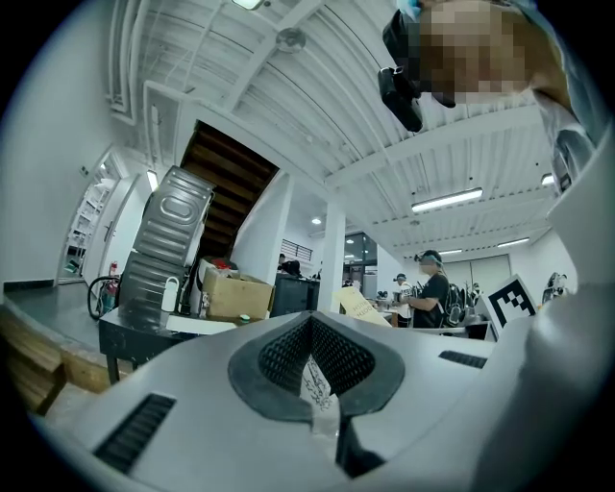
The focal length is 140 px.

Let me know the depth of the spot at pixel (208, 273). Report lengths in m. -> 1.19
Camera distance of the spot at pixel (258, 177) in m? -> 2.11
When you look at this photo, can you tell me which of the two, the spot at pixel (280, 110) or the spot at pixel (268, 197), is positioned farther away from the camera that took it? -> spot at pixel (268, 197)
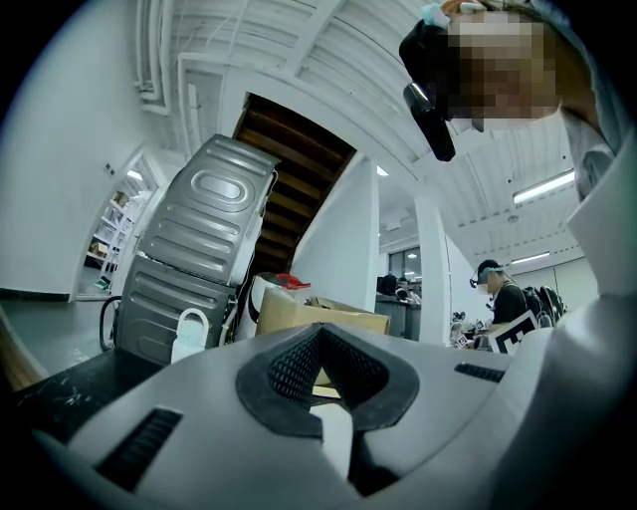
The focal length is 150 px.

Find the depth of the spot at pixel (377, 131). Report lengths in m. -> 1.33
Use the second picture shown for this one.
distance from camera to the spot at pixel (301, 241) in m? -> 2.67
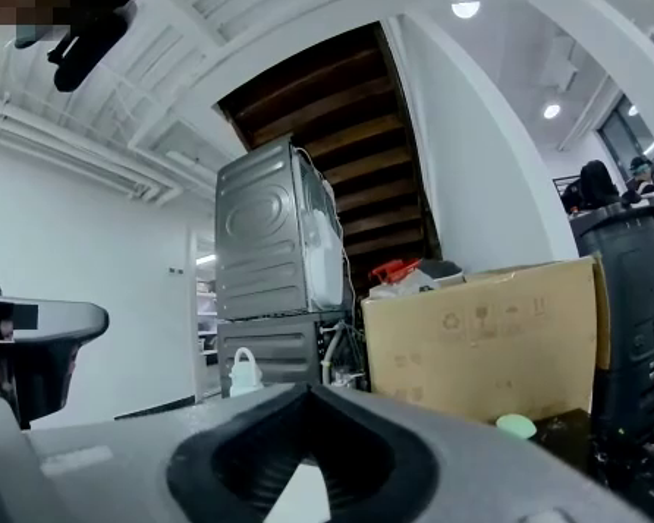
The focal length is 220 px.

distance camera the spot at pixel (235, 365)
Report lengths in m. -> 0.49
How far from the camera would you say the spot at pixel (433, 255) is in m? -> 2.37
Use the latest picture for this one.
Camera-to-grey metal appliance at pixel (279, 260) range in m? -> 0.87
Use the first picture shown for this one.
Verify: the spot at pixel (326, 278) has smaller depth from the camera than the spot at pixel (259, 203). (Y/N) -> Y.
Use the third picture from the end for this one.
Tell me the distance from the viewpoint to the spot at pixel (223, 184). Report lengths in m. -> 1.93
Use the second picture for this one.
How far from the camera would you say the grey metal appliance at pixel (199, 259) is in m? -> 0.58
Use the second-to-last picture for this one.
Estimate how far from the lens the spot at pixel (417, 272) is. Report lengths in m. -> 5.36
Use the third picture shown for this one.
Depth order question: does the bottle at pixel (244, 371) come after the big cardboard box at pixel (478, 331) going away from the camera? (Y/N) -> Y.
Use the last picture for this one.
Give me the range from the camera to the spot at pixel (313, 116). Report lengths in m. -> 1.53
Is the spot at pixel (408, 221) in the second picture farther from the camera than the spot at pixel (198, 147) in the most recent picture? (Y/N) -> Y.
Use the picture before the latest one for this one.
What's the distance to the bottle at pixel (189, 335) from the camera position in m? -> 0.27
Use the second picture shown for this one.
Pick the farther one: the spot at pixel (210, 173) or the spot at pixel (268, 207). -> spot at pixel (268, 207)
